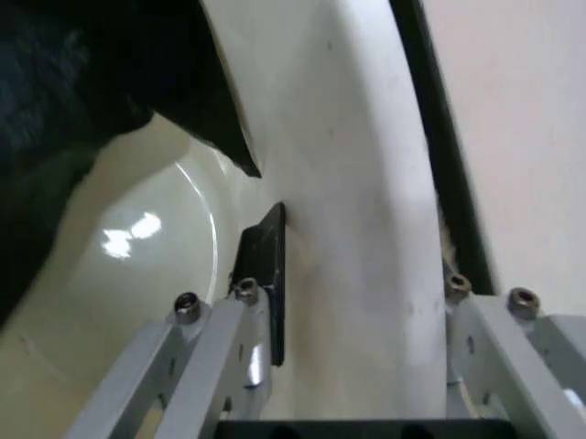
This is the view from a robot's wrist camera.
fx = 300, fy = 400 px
Prompt: Find out if the spot at pixel x=461, y=203 is farther than 0.5 m from the camera
True or false?
Response: False

Prompt: Which lies at a shorter distance from the camera: the spot at pixel x=564, y=64 or the spot at pixel x=492, y=205? Tell me briefly.
Response: The spot at pixel x=564, y=64, by the look of it.

Prompt: Tell me the distance from the camera to the spot at pixel x=488, y=101. Tell me briefly.
Response: Estimated at 0.287 m.

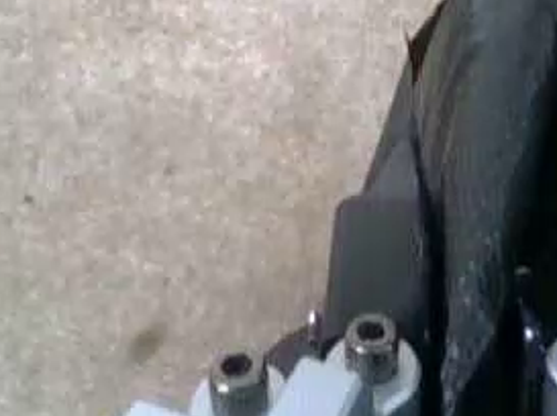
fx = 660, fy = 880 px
Prompt: Find out if the spot at pixel x=133, y=135 is farther than 0.3 m from the camera
True or false?
Response: True

Prompt: Tell me the distance from the camera to the spot at pixel x=9, y=209. Tell me briefly.
Response: Estimated at 0.383 m.

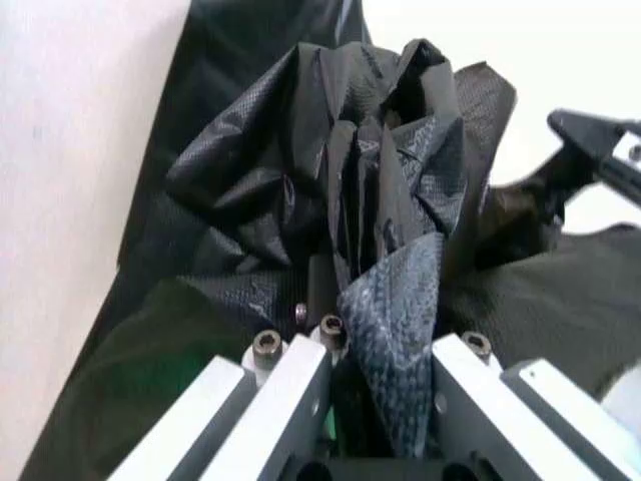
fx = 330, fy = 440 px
Prompt: Find out if the spot at pixel x=371, y=24 is farther than 1 m from the camera
True or false?
Response: False

Prompt: Tell me the distance from the camera to the spot at pixel x=104, y=170. Tell me briefly.
Response: Estimated at 0.373 m.

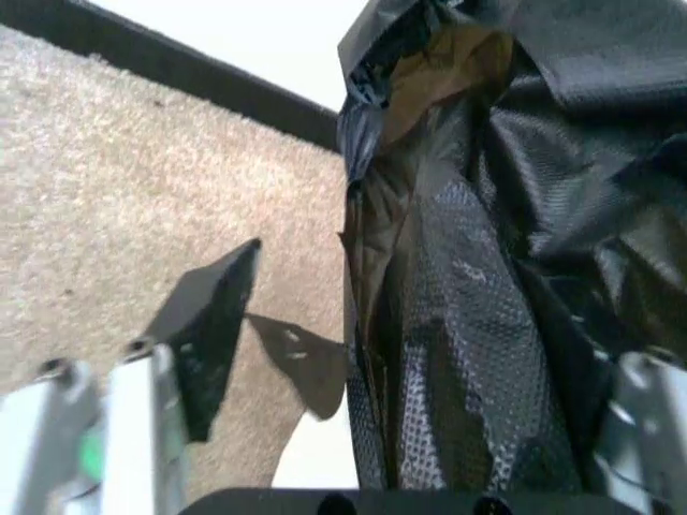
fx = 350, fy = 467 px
Prompt: Find out if the spot at pixel x=271, y=94 is farther than 1 m from the camera
True or false?
Response: False

Prompt: Tell me the distance from the camera to the spot at pixel x=187, y=100. Tell me briefly.
Response: Estimated at 0.446 m.

